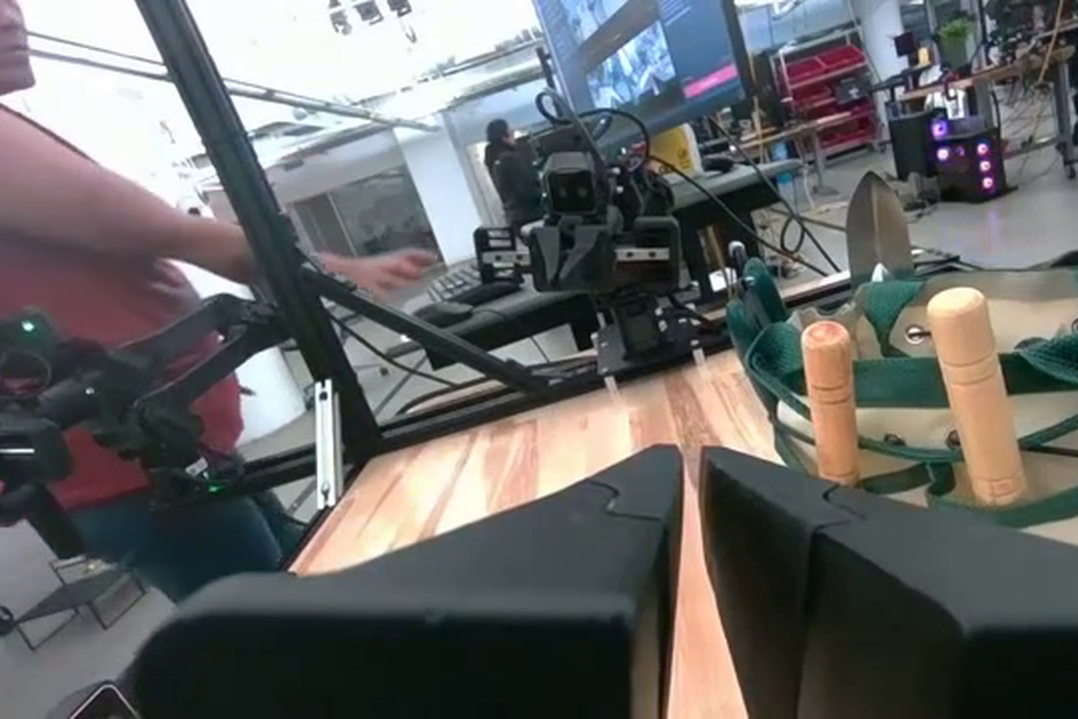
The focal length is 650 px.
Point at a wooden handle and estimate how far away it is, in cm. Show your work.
Location: (959, 306)
Endpoints: (950, 403), (1004, 390)
Apparent size = √((1004 − 950)² + (403 − 390)²) = 56 px
Physical size ≈ 1.7 cm
Distance = focal length × physical size ÷ apparent size = 650 × 1.7 ÷ 56 = 19.7 cm
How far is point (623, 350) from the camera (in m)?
0.790
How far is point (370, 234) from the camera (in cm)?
441.5
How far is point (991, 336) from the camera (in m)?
0.200
